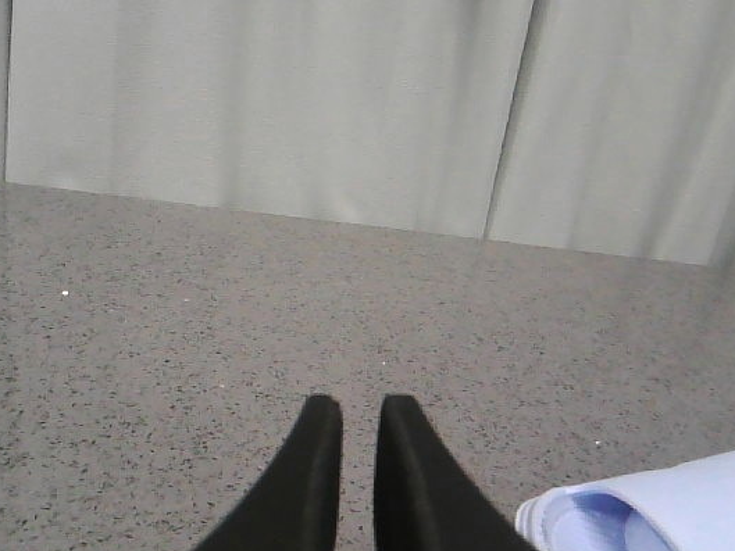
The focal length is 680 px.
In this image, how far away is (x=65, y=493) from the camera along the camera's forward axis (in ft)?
0.921

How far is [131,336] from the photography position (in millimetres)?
393

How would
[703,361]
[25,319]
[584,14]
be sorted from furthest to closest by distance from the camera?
[584,14] → [703,361] → [25,319]

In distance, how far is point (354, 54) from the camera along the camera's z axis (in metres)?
0.591

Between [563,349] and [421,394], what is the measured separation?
0.141 meters

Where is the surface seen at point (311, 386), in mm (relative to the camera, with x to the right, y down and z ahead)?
(-31, 61, 382)

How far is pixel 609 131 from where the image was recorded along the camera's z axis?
0.671 meters

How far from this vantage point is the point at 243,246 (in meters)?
0.541

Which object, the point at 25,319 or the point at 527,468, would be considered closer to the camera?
the point at 527,468

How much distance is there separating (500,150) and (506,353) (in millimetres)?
252

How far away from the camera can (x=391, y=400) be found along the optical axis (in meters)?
0.114

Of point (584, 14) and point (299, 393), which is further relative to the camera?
point (584, 14)

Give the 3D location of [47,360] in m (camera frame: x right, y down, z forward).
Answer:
(-0.165, 0.044, 0.358)

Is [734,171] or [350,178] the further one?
[734,171]

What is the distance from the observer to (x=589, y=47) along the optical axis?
24.27 inches

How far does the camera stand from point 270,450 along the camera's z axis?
32.7cm

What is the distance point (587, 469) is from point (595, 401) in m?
0.073

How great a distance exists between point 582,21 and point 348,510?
1.592 ft

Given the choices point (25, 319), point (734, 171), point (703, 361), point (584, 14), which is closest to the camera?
point (25, 319)

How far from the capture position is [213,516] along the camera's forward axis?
0.284m

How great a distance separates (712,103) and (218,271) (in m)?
0.505

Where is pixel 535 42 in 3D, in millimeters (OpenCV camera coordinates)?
(151, -209, 610)

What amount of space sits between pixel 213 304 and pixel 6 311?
118 mm
